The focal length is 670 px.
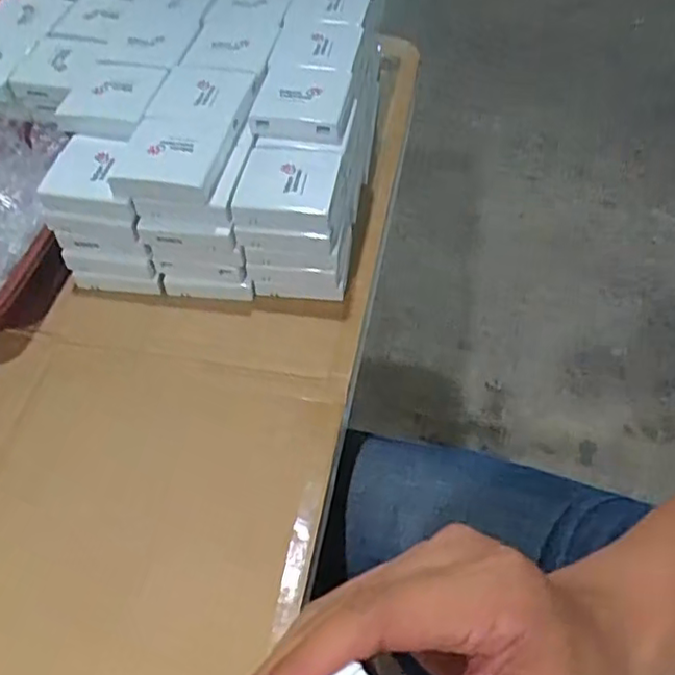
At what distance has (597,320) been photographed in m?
1.628

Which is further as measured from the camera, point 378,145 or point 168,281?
point 378,145

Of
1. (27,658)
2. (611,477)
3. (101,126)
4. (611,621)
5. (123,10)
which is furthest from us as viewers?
(611,477)

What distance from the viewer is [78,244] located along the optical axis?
0.614 m

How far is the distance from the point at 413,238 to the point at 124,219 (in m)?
1.065

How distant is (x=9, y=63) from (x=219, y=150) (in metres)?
0.279

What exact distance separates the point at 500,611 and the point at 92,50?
0.672 m

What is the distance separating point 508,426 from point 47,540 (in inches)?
41.18

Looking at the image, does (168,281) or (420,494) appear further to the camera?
(168,281)

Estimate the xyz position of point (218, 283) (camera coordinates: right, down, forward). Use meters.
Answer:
(-0.112, -0.050, 0.627)

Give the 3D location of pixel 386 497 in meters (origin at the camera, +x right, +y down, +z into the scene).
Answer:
(0.041, 0.132, 0.555)

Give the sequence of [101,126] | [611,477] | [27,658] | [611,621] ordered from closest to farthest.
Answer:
[611,621] < [27,658] < [101,126] < [611,477]

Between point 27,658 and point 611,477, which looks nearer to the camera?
point 27,658

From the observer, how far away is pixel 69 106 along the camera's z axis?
650mm

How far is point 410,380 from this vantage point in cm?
143.9

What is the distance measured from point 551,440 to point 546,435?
0.013m

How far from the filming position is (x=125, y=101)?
0.624 metres

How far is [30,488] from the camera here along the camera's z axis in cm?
55.1

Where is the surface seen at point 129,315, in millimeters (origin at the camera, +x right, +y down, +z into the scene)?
(-197, -21, 635)

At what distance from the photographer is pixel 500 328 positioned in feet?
5.029

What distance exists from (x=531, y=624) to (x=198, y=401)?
41.8 cm

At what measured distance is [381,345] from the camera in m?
1.453

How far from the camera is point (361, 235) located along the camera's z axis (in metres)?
0.677
